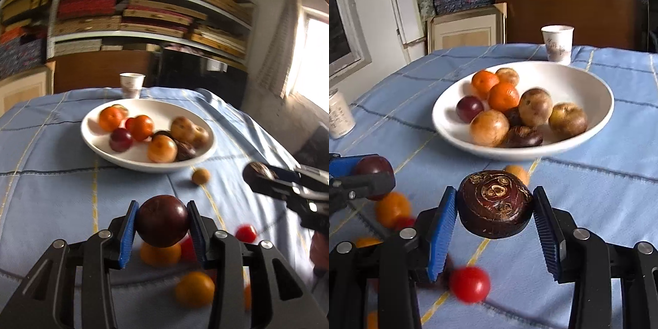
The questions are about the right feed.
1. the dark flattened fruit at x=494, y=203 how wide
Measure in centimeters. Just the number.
3.9
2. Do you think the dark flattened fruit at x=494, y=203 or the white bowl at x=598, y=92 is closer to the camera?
dark flattened fruit
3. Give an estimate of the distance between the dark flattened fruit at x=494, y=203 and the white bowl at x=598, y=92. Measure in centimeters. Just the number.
26.5
